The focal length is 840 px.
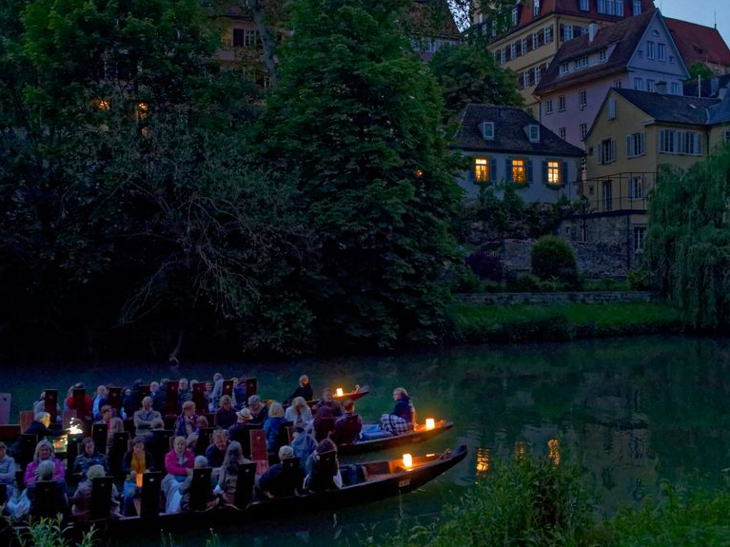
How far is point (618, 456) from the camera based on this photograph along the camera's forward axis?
14.0 m

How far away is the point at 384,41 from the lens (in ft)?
90.5

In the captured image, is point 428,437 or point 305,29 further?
point 305,29

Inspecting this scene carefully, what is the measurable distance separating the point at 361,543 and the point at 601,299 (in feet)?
89.7

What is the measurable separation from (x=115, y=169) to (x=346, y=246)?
7.44m

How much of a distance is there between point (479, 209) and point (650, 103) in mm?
13254

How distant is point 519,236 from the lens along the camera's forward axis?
42.9 m

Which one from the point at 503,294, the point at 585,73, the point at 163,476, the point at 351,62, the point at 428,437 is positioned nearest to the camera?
the point at 163,476

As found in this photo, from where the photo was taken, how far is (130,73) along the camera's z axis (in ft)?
81.5

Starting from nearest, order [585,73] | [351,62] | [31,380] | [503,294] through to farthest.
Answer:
1. [31,380]
2. [351,62]
3. [503,294]
4. [585,73]

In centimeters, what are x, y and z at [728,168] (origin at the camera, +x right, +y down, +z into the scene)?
(1443, -416, 3282)

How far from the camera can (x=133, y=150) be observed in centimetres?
2251

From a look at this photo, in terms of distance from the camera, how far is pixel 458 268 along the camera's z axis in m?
30.8

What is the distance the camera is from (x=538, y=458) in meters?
7.61

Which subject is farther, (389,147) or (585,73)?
(585,73)

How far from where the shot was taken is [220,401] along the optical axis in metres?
14.3

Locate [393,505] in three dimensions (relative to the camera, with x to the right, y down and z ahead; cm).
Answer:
(39, 315, 1141)

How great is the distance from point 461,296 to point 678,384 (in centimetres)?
1206

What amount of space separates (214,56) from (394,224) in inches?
321

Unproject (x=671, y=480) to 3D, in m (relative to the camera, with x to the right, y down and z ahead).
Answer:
(4.55, 3.08, 12.34)

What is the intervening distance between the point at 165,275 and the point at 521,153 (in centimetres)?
2767

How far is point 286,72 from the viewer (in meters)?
27.6

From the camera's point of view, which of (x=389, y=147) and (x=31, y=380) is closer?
(x=31, y=380)
